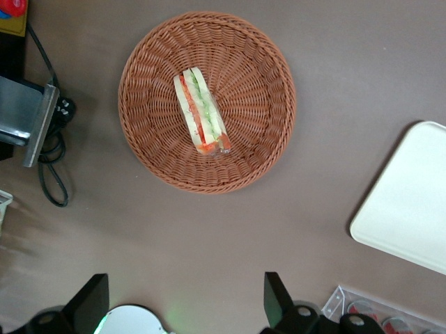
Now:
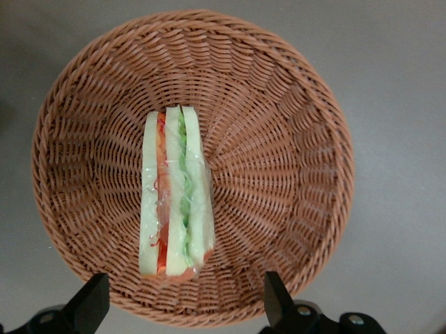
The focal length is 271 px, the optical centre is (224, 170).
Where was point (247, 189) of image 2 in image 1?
[239, 106]
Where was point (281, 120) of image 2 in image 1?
[248, 60]
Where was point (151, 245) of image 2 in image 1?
[196, 134]
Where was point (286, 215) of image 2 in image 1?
[266, 116]
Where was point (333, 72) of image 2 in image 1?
[271, 23]
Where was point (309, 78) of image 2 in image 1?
[253, 32]
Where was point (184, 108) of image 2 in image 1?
[192, 69]
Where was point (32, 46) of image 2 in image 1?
[97, 59]
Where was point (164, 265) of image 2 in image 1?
[204, 141]
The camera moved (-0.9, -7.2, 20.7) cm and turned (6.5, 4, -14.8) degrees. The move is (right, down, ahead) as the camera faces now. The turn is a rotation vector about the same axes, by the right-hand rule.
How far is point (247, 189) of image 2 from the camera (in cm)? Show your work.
Match in image 1: (239, 106)
Lens distortion: small
Without the rotation = (239, 106) rotated by (-6.5, -4, 14.8) degrees = (232, 141)
Parallax in y = 141 − 189 = -48 px
Pixels from centre = 141 − 170 = -29 px
Depth = (focal length × move down − pixels from centre × move ahead) ÷ parallax = (271 × (-7.2) − (-29) × 20.7) ÷ (-48) = (-1951.2 − (-600.3)) ÷ (-48) = -1350.9 ÷ (-48) = 28.1 cm
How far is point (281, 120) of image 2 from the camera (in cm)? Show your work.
Match in image 1: (248, 60)
Lens distortion: small
Without the rotation = (248, 60) rotated by (-6.5, -4, 14.8) degrees = (251, 102)
Parallax in x = 251 − 281 = -30 px
Pixels from centre = 251 − 224 = 27 px
Depth = (focal length × move right − pixels from centre × move ahead) ÷ parallax = (271 × (-0.9) − 27 × 20.7) ÷ (-30) = (-243.9 − 558.9) ÷ (-30) = -802.8 ÷ (-30) = 26.8 cm
